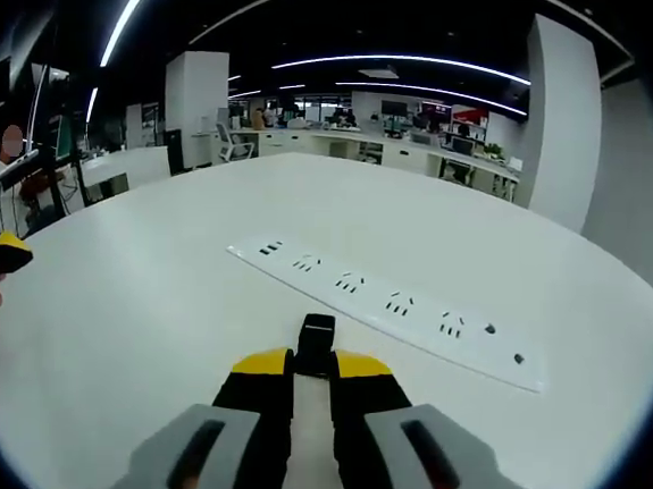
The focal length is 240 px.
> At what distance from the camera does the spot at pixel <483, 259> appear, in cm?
23cm.
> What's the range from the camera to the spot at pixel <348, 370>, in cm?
9cm.
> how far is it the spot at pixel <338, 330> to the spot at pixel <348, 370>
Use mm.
54mm.
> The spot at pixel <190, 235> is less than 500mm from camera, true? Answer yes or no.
Yes.
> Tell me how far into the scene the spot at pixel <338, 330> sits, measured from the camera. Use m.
0.14m.
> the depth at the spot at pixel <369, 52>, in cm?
330cm.
